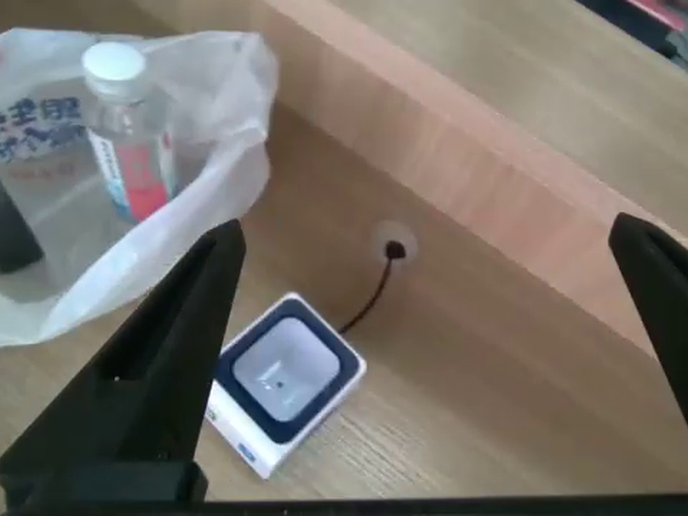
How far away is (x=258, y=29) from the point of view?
1.595ft

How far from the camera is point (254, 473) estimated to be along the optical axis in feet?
1.26

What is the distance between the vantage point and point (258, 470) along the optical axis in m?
0.38

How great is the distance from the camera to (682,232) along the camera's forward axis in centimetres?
27.6

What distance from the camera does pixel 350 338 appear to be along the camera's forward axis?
0.46m

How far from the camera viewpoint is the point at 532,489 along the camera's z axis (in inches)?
16.73

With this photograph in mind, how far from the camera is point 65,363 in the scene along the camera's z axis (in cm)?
38.7

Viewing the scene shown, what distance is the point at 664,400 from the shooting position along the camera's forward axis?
1.662 feet

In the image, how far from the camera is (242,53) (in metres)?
0.44
